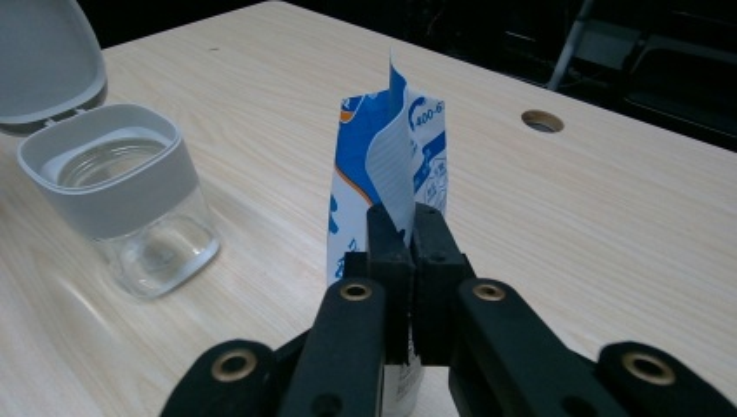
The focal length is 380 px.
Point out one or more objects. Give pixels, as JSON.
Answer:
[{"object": "pouch", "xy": [383, 157]}]

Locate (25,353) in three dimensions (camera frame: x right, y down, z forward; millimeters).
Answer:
(-210, 89, 230)

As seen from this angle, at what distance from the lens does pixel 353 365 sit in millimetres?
54

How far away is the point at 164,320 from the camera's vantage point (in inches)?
9.81

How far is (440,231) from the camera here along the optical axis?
0.298 ft

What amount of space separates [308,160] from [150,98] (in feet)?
0.735

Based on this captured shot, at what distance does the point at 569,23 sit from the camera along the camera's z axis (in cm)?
156.5

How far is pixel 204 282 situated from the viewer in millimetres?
271

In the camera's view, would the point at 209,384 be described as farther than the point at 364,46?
No

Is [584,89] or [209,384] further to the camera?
[584,89]

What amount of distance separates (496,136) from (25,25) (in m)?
0.393

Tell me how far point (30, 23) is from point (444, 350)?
270 millimetres

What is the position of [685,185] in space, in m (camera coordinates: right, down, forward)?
(0.321, -0.023, 0.378)

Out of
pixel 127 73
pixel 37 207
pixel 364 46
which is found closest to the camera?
pixel 37 207

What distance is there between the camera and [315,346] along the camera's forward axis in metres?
0.057

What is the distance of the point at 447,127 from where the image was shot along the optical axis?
42.6 cm

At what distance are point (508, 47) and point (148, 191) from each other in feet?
6.507

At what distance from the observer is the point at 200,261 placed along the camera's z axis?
279mm
